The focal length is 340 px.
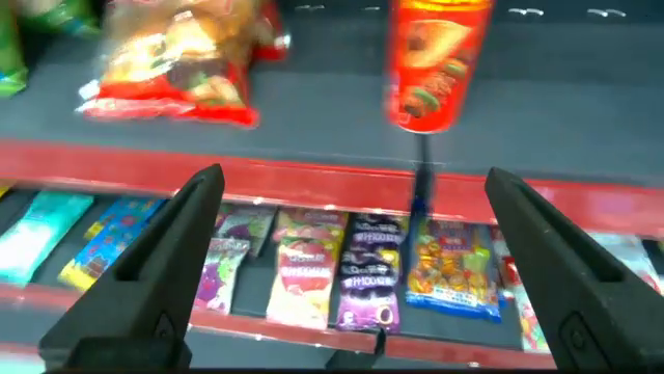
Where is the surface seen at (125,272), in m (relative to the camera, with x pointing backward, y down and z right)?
(-0.081, 0.020, -0.050)

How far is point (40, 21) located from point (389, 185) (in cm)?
53.0

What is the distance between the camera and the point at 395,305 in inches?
23.92

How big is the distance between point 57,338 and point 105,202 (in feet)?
2.926

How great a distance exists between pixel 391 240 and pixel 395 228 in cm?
3.2

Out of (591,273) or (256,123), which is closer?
(591,273)

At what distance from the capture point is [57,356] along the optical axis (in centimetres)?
6.3

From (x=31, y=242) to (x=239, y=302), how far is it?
1.606 feet

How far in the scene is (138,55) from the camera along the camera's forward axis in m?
0.328

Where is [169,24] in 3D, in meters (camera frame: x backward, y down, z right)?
(-0.318, -0.159, -0.154)

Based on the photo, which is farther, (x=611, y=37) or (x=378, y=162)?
(x=611, y=37)

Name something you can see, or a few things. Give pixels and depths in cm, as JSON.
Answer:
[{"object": "red can", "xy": [437, 62], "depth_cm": 25.2}]

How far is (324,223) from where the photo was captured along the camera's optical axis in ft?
2.327

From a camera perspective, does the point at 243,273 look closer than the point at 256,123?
No

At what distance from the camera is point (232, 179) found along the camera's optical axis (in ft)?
0.990

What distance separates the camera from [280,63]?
396 millimetres

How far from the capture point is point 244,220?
2.464ft

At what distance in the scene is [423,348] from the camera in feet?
1.931
